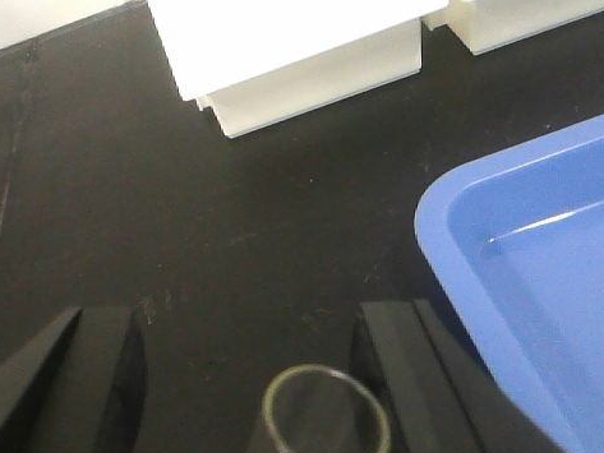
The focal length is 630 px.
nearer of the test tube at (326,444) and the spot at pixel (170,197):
the test tube at (326,444)
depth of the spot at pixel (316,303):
0.297 m
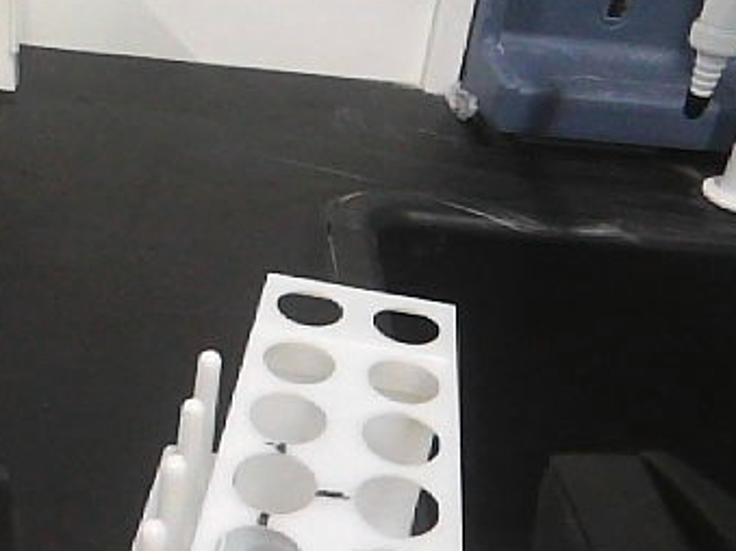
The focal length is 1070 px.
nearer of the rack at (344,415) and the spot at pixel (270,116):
the rack at (344,415)
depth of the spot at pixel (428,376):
0.349 m
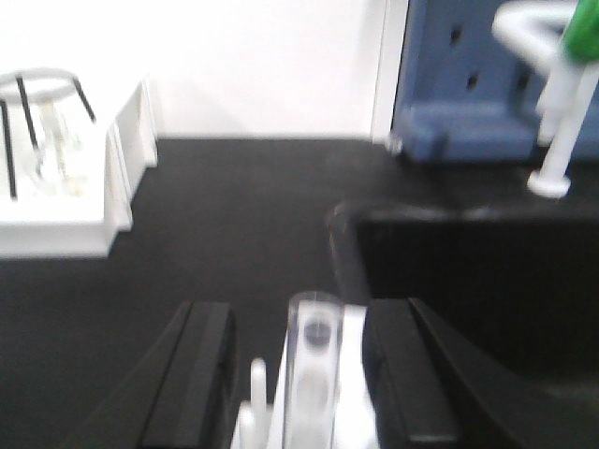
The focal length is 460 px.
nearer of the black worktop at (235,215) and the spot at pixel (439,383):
the spot at pixel (439,383)
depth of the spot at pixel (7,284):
0.407 m
